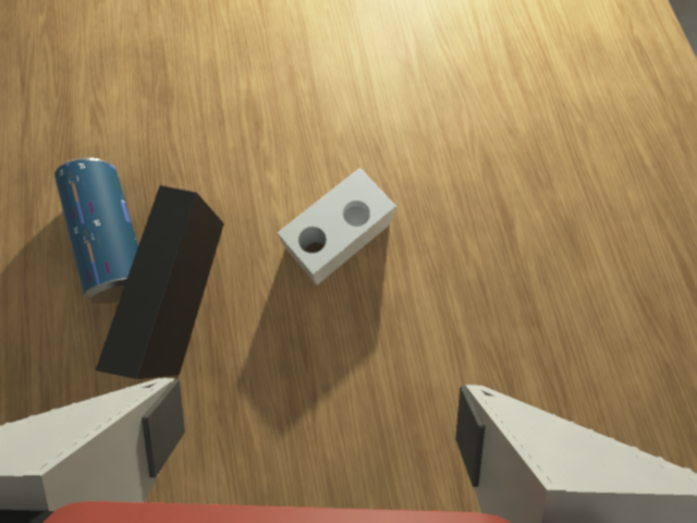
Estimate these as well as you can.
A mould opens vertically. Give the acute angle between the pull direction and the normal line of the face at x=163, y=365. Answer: 90 degrees.
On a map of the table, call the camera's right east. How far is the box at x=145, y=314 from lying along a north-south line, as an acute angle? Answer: 8 degrees.
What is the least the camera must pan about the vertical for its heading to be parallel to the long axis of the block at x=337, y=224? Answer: 46 degrees.
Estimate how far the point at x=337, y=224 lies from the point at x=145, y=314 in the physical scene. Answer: 17 cm.
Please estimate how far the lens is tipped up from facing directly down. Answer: 14 degrees.
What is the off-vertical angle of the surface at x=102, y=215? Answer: 56 degrees.
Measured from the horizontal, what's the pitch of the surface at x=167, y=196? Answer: 0 degrees.
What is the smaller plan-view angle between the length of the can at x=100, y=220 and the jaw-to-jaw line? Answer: 67 degrees.
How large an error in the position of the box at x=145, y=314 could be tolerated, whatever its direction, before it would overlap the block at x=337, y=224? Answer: 7 cm.
